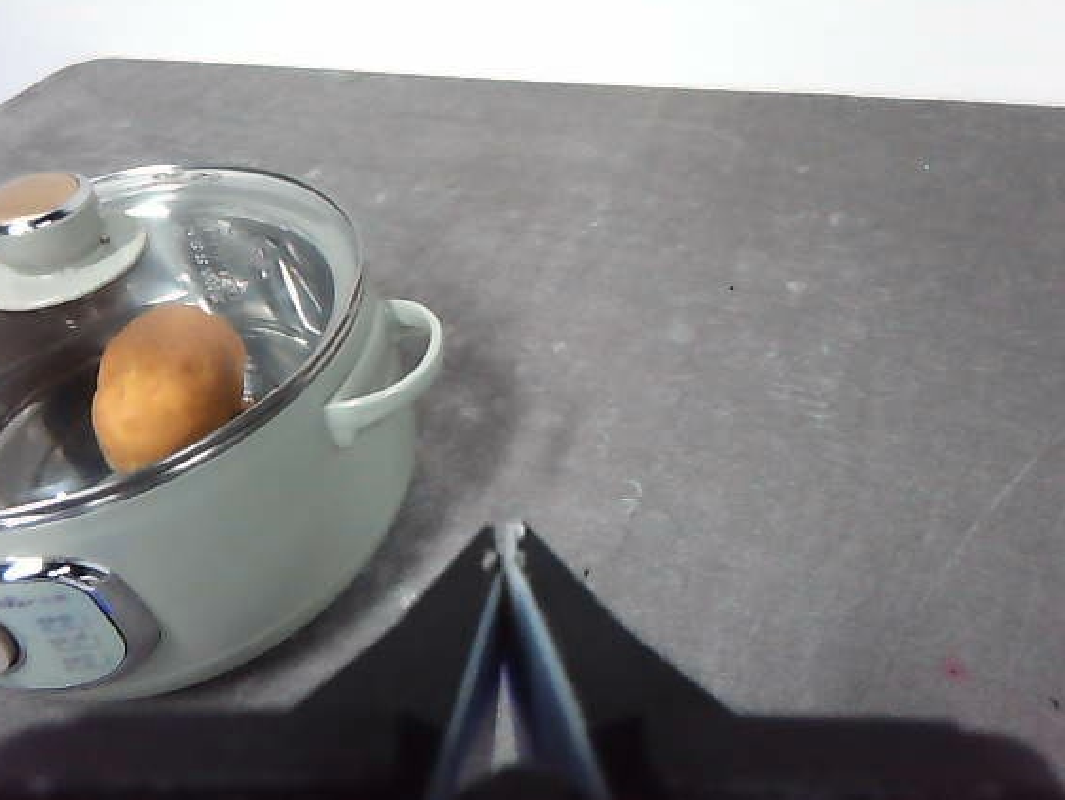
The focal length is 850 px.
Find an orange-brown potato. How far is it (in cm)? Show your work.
Position in the image: (169, 385)
Edges: (93, 417), (239, 340)
Size in pixels = sqrt((239 - 93)**2 + (417 - 340)**2) = 165 px
Real size ~ 7.5 cm
Distance from the camera = focal length * real size / size in pixels = 850 * 7.5 / 165 = 38.6 cm
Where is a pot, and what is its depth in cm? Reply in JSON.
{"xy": [55, 573], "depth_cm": 29.9}
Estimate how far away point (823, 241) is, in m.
0.582
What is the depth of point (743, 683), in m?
0.362
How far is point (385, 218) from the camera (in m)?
0.664
